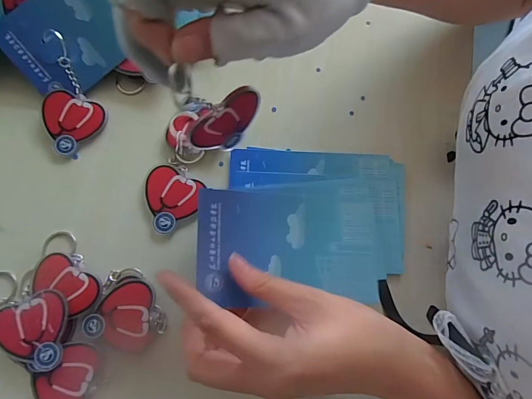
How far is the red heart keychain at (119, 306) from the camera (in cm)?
25.8
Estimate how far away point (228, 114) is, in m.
0.23
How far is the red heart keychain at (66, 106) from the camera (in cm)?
29.4
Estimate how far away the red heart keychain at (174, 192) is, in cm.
28.8
